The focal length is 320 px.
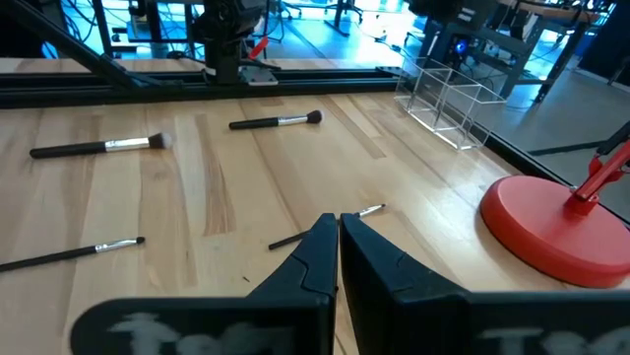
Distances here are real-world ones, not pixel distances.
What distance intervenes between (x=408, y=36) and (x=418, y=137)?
3955 millimetres

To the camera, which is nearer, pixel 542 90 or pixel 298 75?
pixel 298 75

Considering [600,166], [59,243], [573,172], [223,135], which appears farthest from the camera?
[573,172]

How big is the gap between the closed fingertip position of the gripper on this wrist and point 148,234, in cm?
23.7

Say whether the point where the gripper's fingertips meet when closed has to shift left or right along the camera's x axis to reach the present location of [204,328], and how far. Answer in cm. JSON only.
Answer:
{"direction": "left", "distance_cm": 2.2}

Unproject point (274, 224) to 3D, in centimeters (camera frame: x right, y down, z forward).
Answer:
(-3.8, 4.9, 31.4)

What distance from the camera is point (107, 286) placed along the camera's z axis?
0.787ft

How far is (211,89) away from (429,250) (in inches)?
15.22

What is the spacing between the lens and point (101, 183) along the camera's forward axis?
0.325 m

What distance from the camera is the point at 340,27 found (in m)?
4.218

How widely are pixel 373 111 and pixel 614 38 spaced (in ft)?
16.502

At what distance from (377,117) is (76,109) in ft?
1.441

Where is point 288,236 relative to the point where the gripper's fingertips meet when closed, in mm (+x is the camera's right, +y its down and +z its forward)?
(-33, 40, 196)

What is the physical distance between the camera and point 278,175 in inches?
14.80

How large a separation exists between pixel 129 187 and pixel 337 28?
427.4 centimetres

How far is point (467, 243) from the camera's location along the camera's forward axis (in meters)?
0.329

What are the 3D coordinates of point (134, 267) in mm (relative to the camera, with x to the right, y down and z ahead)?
(-143, 75, 255)

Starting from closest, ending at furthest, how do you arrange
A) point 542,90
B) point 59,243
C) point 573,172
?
point 59,243 → point 573,172 → point 542,90

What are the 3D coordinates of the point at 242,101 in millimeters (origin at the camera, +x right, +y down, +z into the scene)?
(-113, -118, 517)

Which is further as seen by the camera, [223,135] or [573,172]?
[573,172]

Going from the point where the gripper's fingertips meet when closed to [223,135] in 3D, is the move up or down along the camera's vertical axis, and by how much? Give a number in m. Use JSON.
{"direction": "up", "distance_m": 0.070}

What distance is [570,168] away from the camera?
2183 millimetres

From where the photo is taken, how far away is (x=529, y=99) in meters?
3.188

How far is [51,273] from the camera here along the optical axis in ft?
0.795

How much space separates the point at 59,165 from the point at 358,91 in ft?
1.537

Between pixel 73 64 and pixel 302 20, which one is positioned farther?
pixel 302 20

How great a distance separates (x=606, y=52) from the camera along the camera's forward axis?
388.9cm
